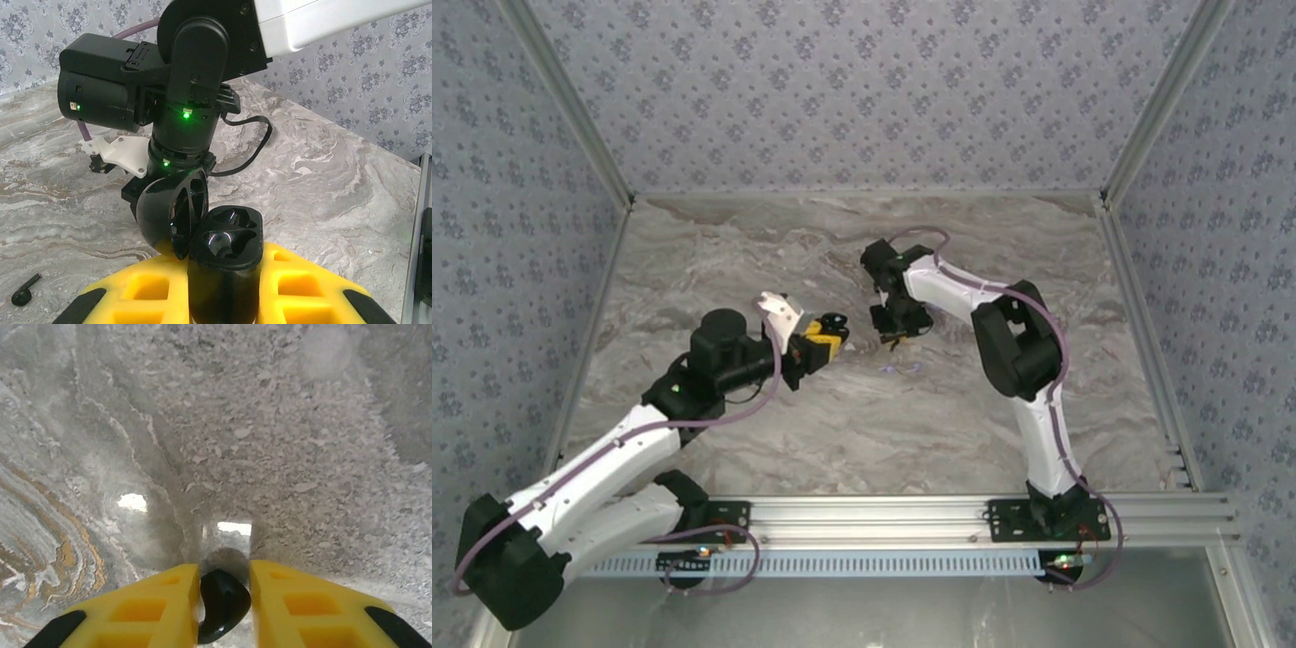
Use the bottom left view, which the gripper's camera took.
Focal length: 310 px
Prompt: How far would the fingers have to move in a straight line to touch the black earbud seen at column 222, row 604?
Response: 0.8 cm.

